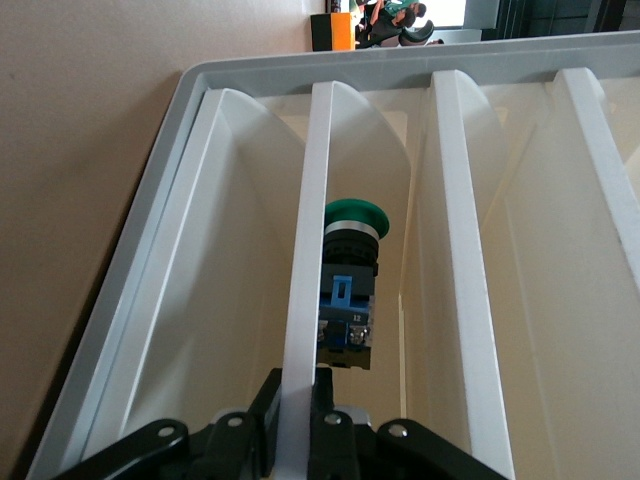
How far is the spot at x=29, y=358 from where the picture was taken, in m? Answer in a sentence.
The camera is separated from the spot at x=29, y=358 by 0.134 metres.

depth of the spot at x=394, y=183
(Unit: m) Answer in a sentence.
The spot at x=394, y=183 sits 0.269 metres from the camera.

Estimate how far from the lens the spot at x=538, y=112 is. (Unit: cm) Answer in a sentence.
Looking through the camera, the spot at x=538, y=112 is about 22.6 centimetres away.

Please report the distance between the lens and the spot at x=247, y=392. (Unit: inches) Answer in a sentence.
The spot at x=247, y=392 is at a depth of 10.9 inches.

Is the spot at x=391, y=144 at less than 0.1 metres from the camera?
No.

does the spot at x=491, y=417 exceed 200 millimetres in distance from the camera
No.

